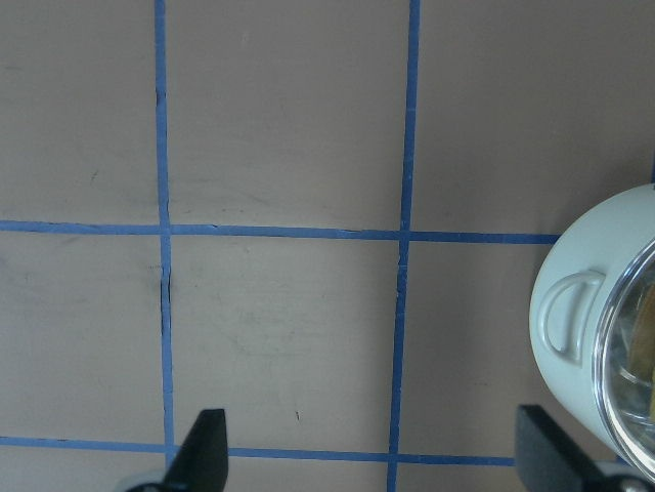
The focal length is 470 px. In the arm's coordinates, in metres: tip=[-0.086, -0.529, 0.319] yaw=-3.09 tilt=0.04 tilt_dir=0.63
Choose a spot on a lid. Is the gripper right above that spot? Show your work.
Lid: at (624, 414)
Going straight down, the gripper lands at: (353, 264)
Offset right in the image ≈ 0.202 m
Offset up in the image ≈ -0.096 m
Image right, in the arm's axes = (cos(yaw), sin(yaw)) = (cos(-3.09), sin(-3.09)) = (-0.999, -0.052)
Image up, in the arm's axes = (-sin(yaw), cos(yaw)) = (0.052, -0.999)
Move = offset right × image right + offset up × image up = 0.202 × (-0.999, -0.052) + (-0.096) × (0.052, -0.999) = (-0.207, 0.085) m
New position = tip + move = (-0.086, -0.529) + (-0.207, 0.085) = (-0.293, -0.444) m
Distance to move = √((-0.207)² + 0.085²) = 0.224 m
Lined up (within 0.02 m)? 0.224 ≥ 0.02, so no
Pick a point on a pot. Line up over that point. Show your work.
Pot: at (592, 304)
Going straight down, the gripper lands at: (353, 264)
Offset right in the image ≈ 0.171 m
Offset up in the image ≈ -0.010 m
Image right, in the arm's axes = (cos(yaw), sin(yaw)) = (cos(-3.09), sin(-3.09)) = (-0.999, -0.052)
Image up, in the arm's axes = (-sin(yaw), cos(yaw)) = (0.052, -0.999)
Move = offset right × image right + offset up × image up = 0.171 × (-0.999, -0.052) + (-0.010) × (0.052, -0.999) = (-0.171, 0.001) m
New position = tip + move = (-0.086, -0.529) + (-0.171, 0.001) = (-0.257, -0.528) m
Distance to move = √((-0.171)² + 0.001²) = 0.171 m
Lined up before the move (within 0.02 m)? 0.171 ≥ 0.02, so no
